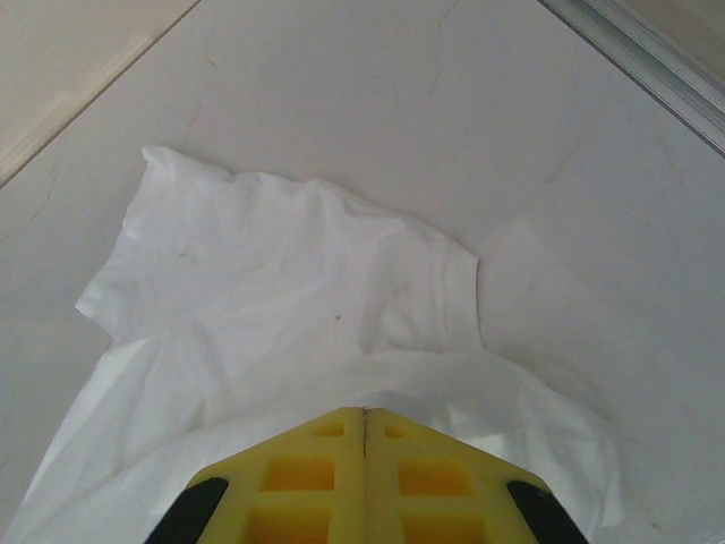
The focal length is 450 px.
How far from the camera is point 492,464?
6.9cm

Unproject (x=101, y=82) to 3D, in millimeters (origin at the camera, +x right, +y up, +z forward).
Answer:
(-276, 202, 470)

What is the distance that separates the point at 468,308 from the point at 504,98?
0.535 ft

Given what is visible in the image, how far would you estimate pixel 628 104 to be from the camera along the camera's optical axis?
308 mm

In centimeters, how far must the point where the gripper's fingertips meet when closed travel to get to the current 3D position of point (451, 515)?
3.7

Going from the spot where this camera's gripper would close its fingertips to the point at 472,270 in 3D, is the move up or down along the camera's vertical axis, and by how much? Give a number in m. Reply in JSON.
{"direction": "up", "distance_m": 0.035}

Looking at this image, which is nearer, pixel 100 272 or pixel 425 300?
pixel 425 300

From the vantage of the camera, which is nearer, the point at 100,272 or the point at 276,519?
the point at 276,519

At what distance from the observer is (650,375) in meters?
0.27

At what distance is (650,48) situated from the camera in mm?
316

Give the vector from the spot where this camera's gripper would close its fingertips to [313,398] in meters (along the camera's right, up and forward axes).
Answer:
(-0.037, -0.061, 0.241)

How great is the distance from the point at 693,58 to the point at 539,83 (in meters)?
0.10

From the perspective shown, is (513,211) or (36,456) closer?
(513,211)

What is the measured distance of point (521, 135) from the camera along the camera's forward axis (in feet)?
1.07

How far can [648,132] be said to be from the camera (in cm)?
30.0

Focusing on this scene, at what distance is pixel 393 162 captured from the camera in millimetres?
355

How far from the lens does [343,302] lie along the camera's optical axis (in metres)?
0.34

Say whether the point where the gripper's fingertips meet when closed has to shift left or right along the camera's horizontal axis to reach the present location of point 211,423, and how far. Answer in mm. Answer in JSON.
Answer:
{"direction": "left", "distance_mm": 122}

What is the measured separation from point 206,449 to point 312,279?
0.529ft

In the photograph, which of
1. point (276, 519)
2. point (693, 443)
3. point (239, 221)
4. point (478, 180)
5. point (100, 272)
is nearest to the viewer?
point (276, 519)

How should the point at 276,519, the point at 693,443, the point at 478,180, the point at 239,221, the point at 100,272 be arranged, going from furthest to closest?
the point at 100,272, the point at 239,221, the point at 478,180, the point at 693,443, the point at 276,519

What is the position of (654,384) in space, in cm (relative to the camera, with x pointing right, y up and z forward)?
(18.1, -7.0, 27.2)

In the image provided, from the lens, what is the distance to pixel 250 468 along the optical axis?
0.221 ft

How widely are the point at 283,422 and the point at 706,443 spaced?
0.27m

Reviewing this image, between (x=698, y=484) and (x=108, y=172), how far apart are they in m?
0.54

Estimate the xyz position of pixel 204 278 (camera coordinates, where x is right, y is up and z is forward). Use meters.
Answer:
(-0.137, -0.005, 0.390)

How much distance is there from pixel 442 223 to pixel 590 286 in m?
0.11
